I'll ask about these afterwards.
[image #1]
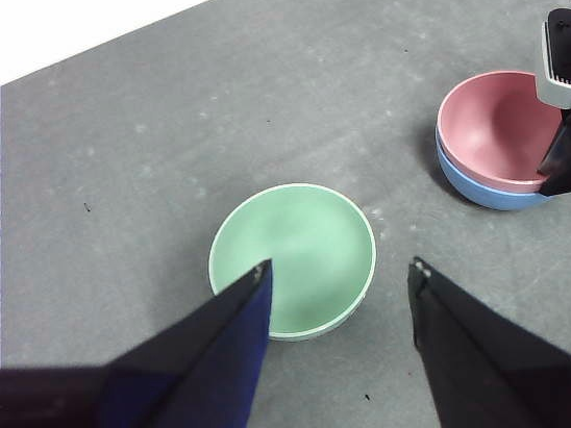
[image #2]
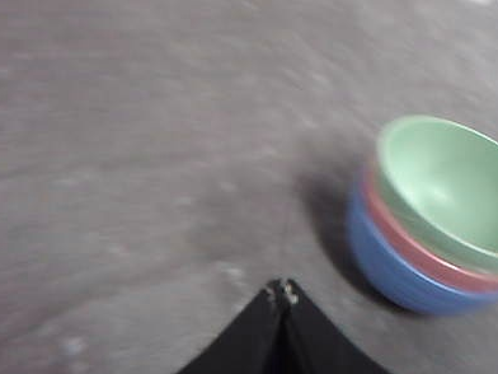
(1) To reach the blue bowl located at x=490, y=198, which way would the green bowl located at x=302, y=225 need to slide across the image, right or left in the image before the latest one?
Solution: right
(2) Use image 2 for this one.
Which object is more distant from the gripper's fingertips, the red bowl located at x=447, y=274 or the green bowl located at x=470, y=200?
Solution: green bowl
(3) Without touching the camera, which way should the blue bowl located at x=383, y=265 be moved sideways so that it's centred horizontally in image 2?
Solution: left
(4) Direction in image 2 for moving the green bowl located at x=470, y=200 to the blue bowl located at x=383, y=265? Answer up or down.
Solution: down
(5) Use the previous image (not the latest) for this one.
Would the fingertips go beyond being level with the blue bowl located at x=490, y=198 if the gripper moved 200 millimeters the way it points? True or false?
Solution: False.
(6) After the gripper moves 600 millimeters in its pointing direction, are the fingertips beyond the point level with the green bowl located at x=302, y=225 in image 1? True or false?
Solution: True.
